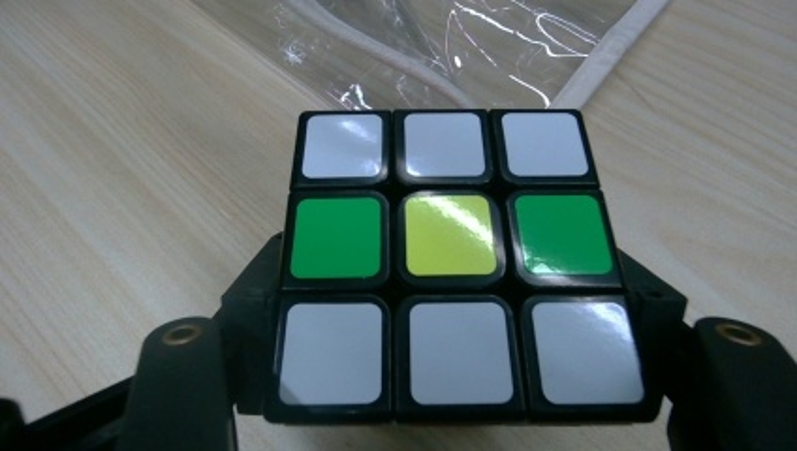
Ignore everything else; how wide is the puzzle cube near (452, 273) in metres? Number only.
0.060
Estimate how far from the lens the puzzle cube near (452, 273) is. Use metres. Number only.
0.072
